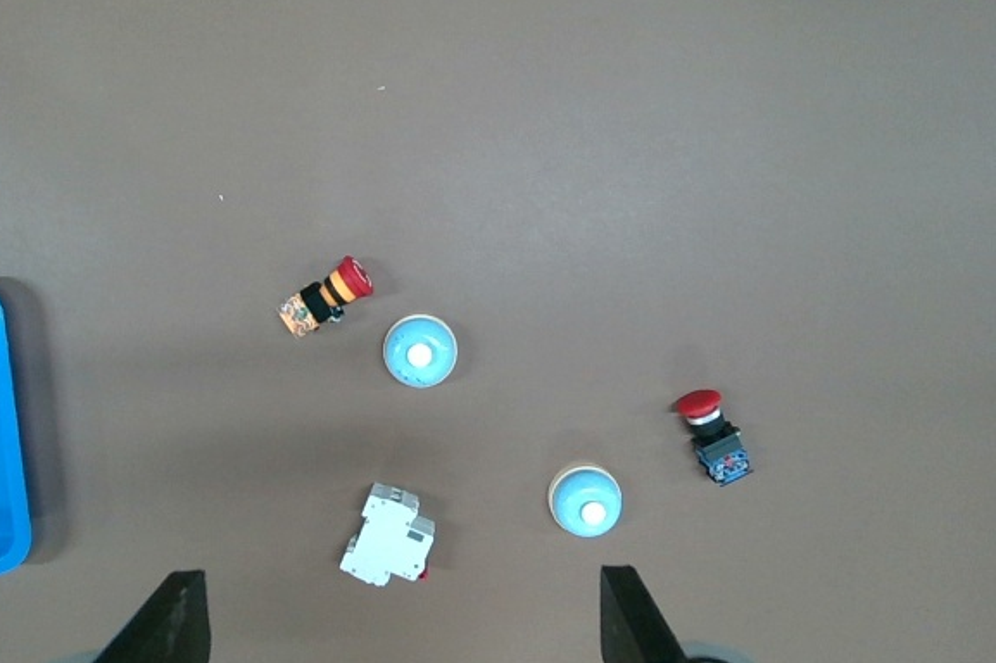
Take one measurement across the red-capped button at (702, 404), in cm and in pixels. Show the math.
Actual size ≈ 3.7 cm
Opposite edges: (675, 404), (720, 404)
Apparent size = 720 - 675 = 45 px
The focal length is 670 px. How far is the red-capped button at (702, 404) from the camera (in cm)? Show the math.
Depth = focal length × actual size / apparent size = 670 × 3.7 / 45 = 55.1 cm
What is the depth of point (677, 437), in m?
0.596
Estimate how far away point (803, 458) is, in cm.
59.6
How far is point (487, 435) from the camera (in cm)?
59.8
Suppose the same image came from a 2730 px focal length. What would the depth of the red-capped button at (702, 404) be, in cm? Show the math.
Depth = focal length × actual size / apparent size = 2730 × 3.7 / 45 = 224.5 cm
